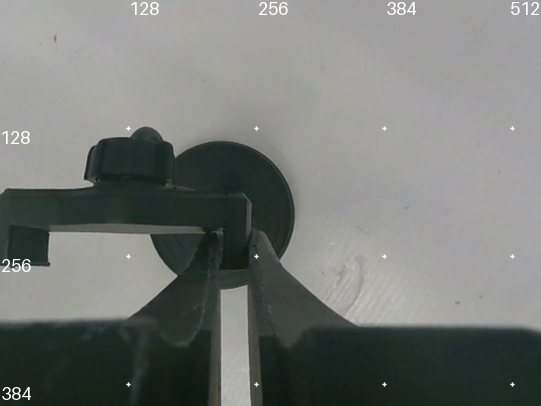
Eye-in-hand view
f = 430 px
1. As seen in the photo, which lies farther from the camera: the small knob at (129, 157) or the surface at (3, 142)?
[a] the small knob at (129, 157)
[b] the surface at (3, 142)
[b]
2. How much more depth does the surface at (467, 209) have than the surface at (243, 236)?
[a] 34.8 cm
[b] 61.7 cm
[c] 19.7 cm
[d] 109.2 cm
[c]
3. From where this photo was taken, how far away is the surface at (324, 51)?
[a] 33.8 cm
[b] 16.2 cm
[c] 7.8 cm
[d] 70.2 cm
[a]
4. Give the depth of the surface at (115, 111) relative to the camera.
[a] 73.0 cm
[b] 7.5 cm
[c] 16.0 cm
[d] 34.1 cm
[d]
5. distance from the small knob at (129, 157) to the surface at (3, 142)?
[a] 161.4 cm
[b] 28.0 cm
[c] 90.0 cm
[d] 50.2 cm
[b]
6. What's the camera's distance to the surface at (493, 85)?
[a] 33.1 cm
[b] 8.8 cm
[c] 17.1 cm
[a]
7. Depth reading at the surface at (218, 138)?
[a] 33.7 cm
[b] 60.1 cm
[a]
